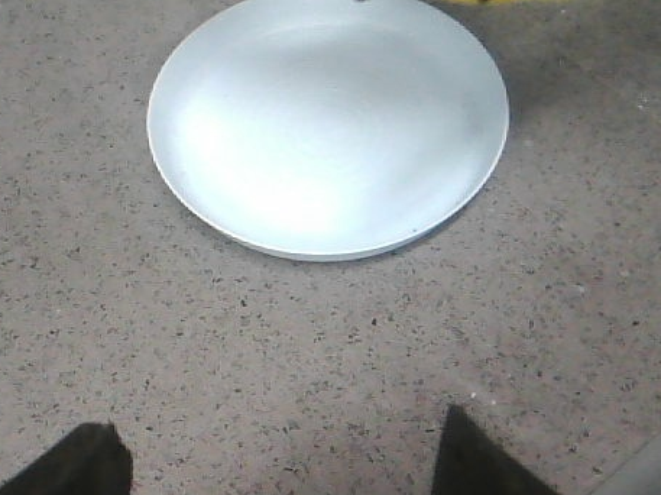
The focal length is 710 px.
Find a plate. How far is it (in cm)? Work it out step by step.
Position in the image: (323, 129)
Endpoints: (148, 129), (506, 129)
Size in pixels = 506 - 148 = 358 px
True size: about 18.0 cm
Distance = focal length * true size / size in pixels = 710 * 18.0 / 358 = 35.7 cm
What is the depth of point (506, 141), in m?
0.37
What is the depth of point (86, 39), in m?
0.43
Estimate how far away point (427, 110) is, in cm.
37.9
